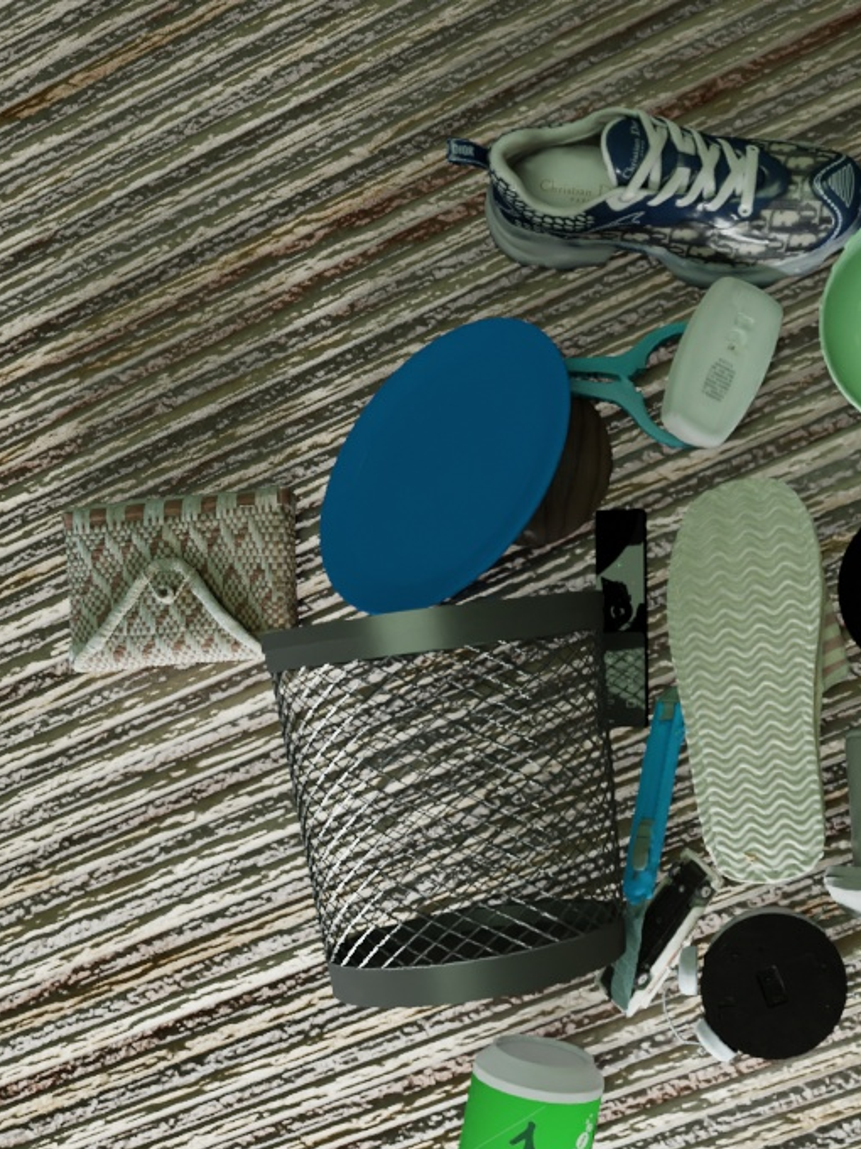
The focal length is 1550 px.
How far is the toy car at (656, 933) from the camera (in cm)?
103.2
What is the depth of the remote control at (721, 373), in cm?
103.1
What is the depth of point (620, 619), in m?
1.056
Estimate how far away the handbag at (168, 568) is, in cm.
112.7
